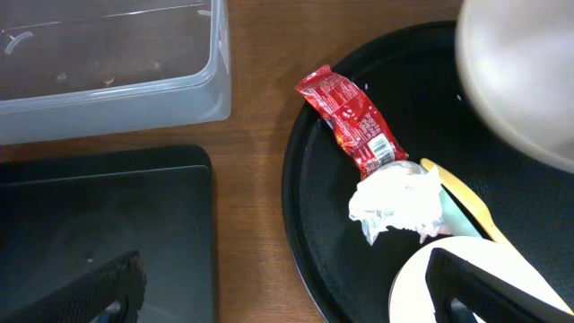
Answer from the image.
Operator: How much do I need to move up or down, in my own frame, to center the gripper on the red sachet wrapper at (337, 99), in m?
Robot: I'd say 0.004m up.
Operator: What is the current distance between the fingertips and the white tissue, in m?
Robot: Distance is 0.178m.
Operator: need to line the fingers up with the red sachet wrapper, which way, left or right?
Robot: Hmm, right.
Operator: From this vantage point, how far off is the red sachet wrapper, in m?
Robot: Estimated at 0.275m.
